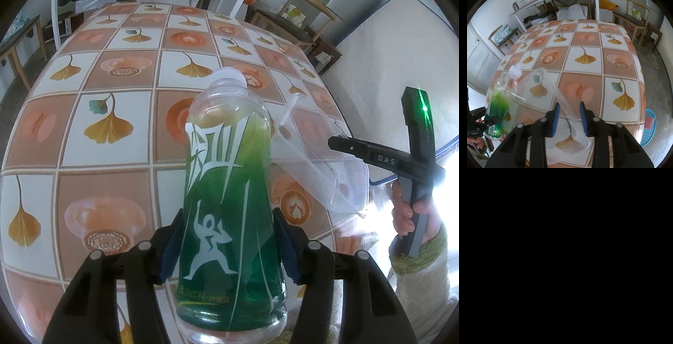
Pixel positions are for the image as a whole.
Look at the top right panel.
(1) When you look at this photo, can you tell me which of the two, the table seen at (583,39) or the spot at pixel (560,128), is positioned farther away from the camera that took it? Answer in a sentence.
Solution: I'd go with the table seen at (583,39).
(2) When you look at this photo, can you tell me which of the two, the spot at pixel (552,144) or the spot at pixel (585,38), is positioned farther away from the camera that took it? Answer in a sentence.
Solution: I'd go with the spot at pixel (585,38).
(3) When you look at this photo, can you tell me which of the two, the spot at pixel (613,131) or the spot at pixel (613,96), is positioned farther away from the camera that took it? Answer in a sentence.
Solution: I'd go with the spot at pixel (613,96).
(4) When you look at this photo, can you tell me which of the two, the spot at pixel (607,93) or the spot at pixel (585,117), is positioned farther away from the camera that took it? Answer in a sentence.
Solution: I'd go with the spot at pixel (607,93).
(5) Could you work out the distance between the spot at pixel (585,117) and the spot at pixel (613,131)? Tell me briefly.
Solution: Around 1.4 inches.
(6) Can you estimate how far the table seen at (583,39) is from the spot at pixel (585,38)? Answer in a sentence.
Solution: I get 0.4 inches.
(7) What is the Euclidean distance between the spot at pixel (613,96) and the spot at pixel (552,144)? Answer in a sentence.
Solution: That's roughly 6.1 inches.
